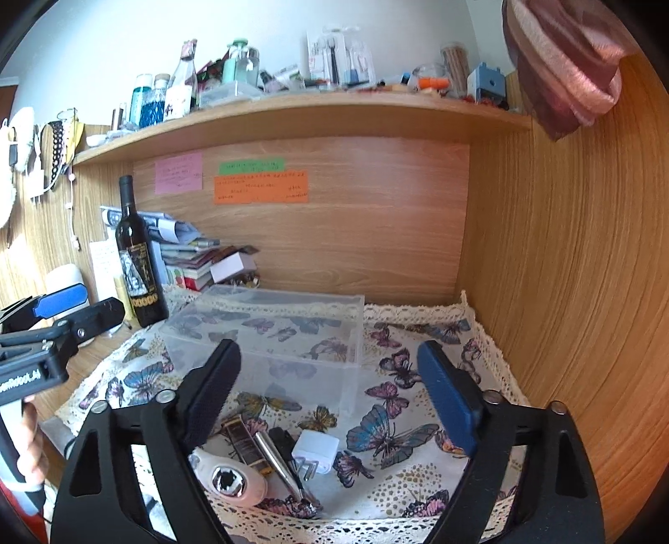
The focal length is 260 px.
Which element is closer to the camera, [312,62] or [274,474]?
[274,474]

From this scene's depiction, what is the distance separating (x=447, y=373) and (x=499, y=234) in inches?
13.24

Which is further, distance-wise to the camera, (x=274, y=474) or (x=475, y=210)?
(x=475, y=210)

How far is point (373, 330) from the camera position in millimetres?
431

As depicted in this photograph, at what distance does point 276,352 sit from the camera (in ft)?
1.213

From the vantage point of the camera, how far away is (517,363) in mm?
250

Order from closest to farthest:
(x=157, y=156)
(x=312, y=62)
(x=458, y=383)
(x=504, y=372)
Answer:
(x=458, y=383), (x=504, y=372), (x=312, y=62), (x=157, y=156)

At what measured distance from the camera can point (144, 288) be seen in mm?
385

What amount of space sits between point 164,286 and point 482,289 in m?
0.583

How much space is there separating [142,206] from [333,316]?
0.552 metres

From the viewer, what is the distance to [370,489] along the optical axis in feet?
0.527

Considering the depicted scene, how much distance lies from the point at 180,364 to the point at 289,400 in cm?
15.6

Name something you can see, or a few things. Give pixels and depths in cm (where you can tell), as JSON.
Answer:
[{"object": "clear plastic box", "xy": [272, 331]}, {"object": "wooden side wall", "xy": [565, 293]}, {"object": "white charger", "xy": [316, 452], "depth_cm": 18.4}, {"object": "silver pen", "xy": [280, 465], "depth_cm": 18.9}, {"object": "dark gold-trimmed bar", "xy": [247, 446], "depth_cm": 20.5}]

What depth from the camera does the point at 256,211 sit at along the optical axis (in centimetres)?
50.5

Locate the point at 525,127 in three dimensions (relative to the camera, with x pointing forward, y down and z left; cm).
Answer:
(20.6, -18.4, -24.2)

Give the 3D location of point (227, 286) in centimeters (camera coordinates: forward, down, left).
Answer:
(41.3, 1.6, 16.9)

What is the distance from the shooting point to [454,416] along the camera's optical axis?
68 millimetres

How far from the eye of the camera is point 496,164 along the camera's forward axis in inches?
12.22
